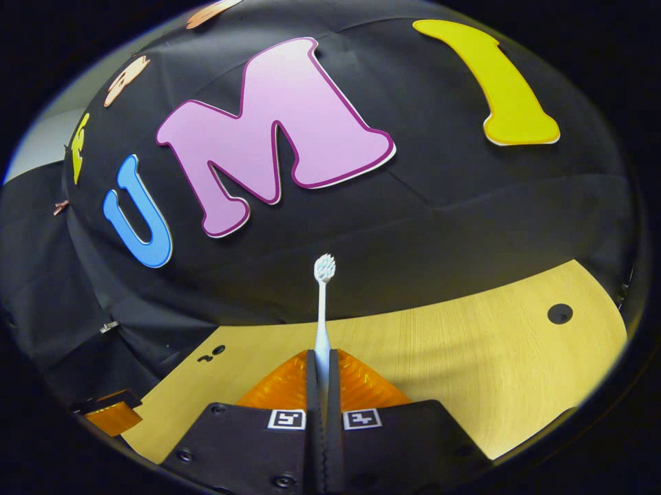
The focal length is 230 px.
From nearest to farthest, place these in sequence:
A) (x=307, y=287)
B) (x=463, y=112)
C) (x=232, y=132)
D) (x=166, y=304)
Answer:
(x=463, y=112) → (x=232, y=132) → (x=307, y=287) → (x=166, y=304)

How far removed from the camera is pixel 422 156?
256 mm

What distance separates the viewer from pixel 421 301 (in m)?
0.410

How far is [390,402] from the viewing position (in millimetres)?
69

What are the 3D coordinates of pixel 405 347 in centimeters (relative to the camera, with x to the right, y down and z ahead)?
(13.2, 19.5, 33.4)

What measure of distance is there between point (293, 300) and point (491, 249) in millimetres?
416

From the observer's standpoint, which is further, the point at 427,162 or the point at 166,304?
the point at 166,304

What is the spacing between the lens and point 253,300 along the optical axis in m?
0.501

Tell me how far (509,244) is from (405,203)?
213 mm

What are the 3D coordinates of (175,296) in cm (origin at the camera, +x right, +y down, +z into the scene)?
(-48.4, 17.3, 55.4)

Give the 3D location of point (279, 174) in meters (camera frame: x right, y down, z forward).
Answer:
(-0.072, -0.119, 0.298)

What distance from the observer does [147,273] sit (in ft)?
1.645

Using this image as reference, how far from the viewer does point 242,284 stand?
46.4cm

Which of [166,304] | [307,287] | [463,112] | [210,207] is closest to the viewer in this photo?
[463,112]

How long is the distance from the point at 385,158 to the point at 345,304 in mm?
327

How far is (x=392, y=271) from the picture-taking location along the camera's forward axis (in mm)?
375

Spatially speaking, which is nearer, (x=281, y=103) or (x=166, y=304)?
(x=281, y=103)

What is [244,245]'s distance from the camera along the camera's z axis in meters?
0.388

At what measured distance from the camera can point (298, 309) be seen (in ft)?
1.611

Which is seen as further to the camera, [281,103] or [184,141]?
[184,141]

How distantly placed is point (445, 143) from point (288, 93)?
224 millimetres

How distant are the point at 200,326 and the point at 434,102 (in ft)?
3.096

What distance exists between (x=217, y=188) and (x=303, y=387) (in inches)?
13.69
